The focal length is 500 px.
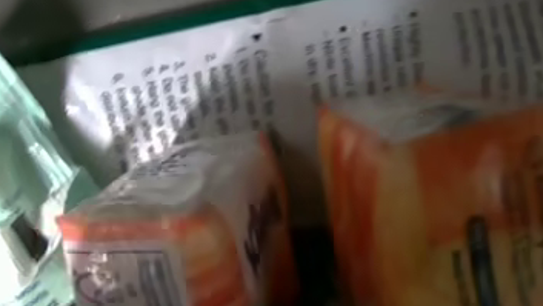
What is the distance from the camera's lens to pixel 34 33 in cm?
10.5

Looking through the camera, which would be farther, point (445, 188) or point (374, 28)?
point (374, 28)

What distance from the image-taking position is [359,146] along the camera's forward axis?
0.078m

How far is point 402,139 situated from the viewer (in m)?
0.071

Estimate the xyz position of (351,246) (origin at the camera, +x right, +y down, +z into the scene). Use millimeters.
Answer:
(12, 15, 84)

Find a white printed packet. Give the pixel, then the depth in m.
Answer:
[433, 43], 0.116 m

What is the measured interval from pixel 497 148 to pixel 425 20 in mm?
54

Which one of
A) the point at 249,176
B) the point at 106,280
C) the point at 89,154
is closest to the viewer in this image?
the point at 106,280

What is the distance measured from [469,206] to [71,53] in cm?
8.4

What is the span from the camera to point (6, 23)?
104mm

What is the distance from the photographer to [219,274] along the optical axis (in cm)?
6.9

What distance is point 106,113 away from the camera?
0.108 metres

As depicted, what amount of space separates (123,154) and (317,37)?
5.1cm

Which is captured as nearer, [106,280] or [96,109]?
[106,280]

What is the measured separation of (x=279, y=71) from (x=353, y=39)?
1.7 cm

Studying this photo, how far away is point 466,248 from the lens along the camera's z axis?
7.0 cm

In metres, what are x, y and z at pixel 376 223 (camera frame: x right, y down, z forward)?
(0.014, 0.010, 0.073)

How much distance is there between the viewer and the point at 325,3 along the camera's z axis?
0.365 ft
